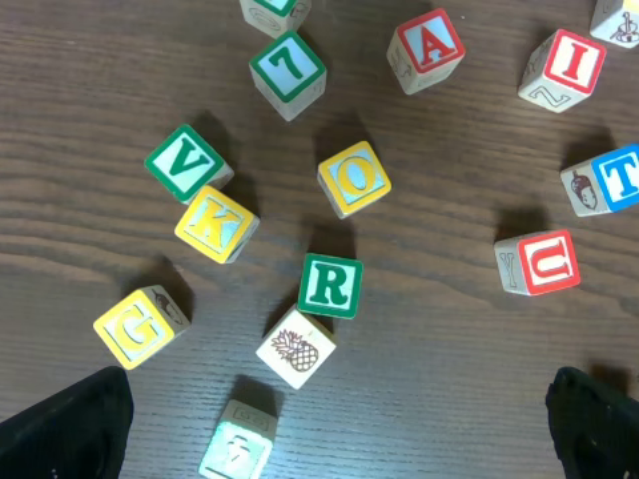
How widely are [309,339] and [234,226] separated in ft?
0.225

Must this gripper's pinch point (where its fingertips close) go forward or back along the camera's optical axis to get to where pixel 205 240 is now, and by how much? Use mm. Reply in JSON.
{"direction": "forward", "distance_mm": 125}

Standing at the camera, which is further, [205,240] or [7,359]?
[7,359]

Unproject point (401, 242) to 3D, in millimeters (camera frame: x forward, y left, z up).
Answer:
(253, -48, -2)

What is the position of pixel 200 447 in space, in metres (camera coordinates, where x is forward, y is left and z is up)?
(0.246, 0.067, -0.118)

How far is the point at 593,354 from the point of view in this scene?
0.253 m

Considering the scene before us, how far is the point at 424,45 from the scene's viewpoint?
8.93 inches

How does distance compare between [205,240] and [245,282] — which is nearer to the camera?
[205,240]

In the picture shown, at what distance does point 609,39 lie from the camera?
0.848ft

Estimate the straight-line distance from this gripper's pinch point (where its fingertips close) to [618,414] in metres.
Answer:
0.054

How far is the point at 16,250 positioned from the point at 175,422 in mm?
132

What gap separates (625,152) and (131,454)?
12.62 inches

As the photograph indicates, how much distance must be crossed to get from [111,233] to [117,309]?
0.173 feet

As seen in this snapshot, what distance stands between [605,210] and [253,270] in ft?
0.650

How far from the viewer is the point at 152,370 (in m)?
0.247

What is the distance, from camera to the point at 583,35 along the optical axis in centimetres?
26.0

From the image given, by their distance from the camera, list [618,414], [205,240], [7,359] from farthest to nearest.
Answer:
[7,359], [205,240], [618,414]

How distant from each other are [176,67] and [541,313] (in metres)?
0.260

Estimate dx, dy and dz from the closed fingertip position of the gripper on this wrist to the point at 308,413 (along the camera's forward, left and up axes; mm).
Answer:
(153, 9, -66)

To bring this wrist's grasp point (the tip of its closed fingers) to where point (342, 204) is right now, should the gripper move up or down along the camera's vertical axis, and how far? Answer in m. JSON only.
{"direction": "up", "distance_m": 0.052}

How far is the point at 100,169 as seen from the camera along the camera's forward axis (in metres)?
0.251

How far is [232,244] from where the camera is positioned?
22.0cm

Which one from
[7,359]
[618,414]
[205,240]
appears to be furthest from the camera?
[7,359]

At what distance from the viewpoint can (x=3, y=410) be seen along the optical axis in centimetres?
24.4

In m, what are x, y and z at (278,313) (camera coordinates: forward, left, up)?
(0.250, 0.023, -0.042)

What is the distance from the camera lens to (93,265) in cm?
24.8

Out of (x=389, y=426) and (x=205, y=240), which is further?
(x=389, y=426)
